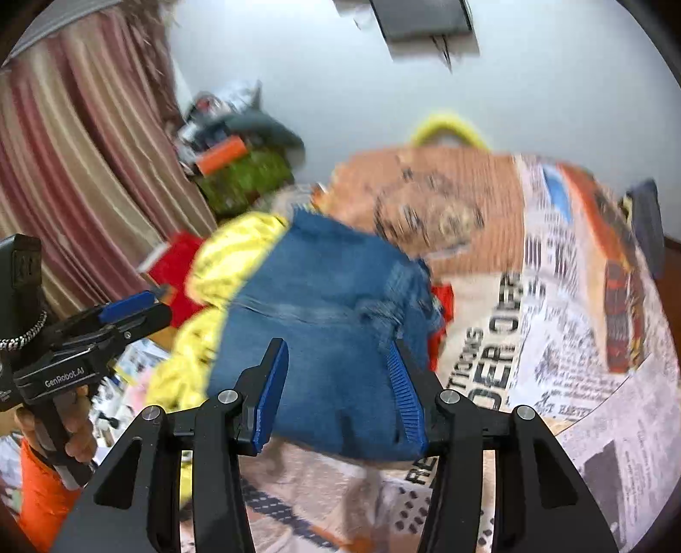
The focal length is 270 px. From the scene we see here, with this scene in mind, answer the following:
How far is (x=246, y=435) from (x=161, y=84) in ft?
7.244

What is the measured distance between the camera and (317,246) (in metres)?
0.313

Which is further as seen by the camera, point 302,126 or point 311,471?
point 302,126

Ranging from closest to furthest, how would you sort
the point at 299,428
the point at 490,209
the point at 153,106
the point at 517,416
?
the point at 517,416 → the point at 299,428 → the point at 490,209 → the point at 153,106

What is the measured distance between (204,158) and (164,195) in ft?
1.535

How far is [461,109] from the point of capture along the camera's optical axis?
967mm

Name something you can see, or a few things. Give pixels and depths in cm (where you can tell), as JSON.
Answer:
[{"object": "newspaper-print bedspread", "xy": [557, 341], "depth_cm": 22.8}, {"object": "striped curtain", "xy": [62, 178]}]

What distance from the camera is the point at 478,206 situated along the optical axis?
0.469 m

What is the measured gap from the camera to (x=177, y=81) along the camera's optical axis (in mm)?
1325

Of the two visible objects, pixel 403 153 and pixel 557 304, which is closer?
pixel 557 304

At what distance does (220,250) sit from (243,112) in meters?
1.201

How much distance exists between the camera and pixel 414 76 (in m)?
0.945

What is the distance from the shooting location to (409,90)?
1.007 meters

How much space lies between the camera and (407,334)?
0.700 ft

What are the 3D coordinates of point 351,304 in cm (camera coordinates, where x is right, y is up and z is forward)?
(1.1, -2.7, 25.7)

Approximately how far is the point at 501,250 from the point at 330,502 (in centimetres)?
42.7

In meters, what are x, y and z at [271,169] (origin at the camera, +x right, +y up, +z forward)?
(-0.420, 0.652, 1.491)

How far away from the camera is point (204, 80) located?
1.330 meters
